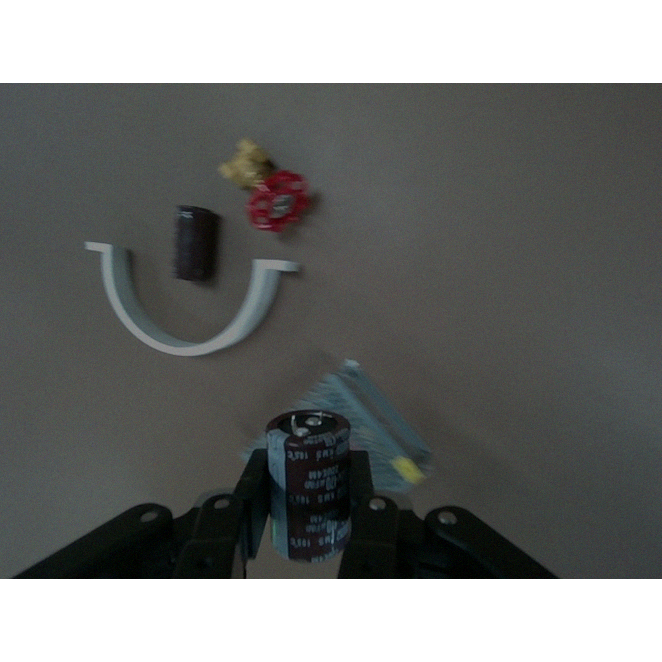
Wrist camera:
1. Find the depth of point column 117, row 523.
Roughly 10.8 centimeters
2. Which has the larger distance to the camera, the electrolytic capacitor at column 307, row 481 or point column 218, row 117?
Point column 218, row 117
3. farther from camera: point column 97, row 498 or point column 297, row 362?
Point column 97, row 498
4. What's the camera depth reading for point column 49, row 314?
Roughly 41.3 centimeters
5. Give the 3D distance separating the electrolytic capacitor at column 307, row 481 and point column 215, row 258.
Roughly 26.8 centimeters
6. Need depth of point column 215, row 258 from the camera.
Roughly 35.4 centimeters
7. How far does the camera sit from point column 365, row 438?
Roughly 30.0 centimeters
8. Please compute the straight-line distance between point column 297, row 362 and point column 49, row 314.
Roughly 27.7 centimeters
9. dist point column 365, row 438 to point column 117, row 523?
Roughly 21.1 centimeters
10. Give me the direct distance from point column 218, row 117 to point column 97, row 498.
Roughly 40.3 centimeters
